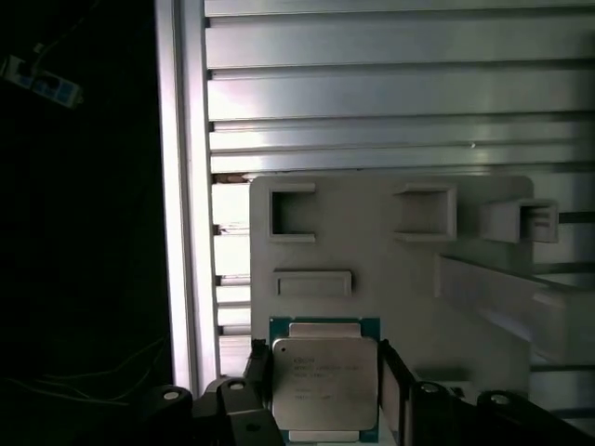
The grey fixture plate at (372,242) lies at roughly 28.0 centimeters from the camera.
In this photo, of the spot at (184,284) and the cpu at (325,383), the one closer to the camera is the cpu at (325,383).
Looking through the camera, the spot at (463,375) is about 28.4 centimeters away.
The spot at (499,14) lies at roughly 27.8 centimeters from the camera.
The range from the camera to the spot at (265,57) is 28.0 centimeters.
Along the camera's viewing axis, the spot at (193,276) is 28.9 centimeters out.
In camera coordinates, the spot at (425,99) has a depth of 28.1 centimeters.
